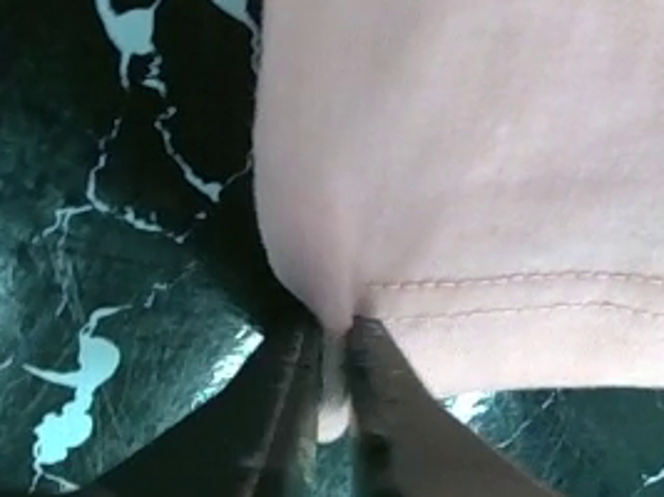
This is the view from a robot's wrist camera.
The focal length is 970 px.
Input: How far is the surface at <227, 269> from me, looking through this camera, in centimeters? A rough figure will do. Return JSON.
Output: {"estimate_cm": 14}
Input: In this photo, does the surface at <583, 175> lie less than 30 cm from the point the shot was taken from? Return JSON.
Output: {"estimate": true}
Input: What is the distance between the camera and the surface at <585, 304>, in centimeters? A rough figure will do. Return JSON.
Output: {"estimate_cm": 15}
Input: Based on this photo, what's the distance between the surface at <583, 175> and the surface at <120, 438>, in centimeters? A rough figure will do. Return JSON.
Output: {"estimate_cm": 8}
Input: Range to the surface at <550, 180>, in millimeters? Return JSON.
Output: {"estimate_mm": 137}
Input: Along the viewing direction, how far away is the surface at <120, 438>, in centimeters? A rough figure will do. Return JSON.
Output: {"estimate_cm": 16}
